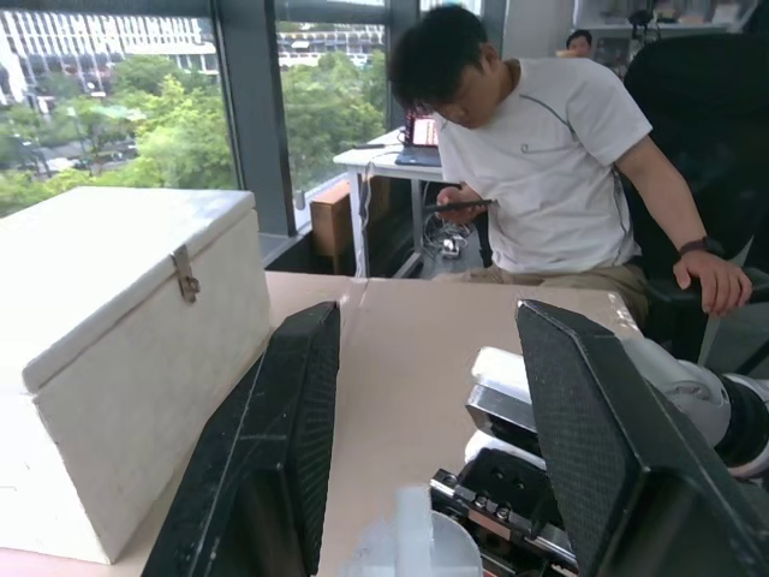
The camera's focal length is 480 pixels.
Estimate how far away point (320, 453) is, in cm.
7.2
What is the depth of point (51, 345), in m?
0.276
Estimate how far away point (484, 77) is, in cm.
95.7
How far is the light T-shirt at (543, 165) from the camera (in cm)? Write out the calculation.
Actual size ≈ 45.3 cm
Edge pixels: (543, 59), (543, 272)
Size in the image = 272 − 59 = 213 px
Depth = focal length × actual size ÷ size in the image = 480 × 45.3 ÷ 213 = 102.1 cm
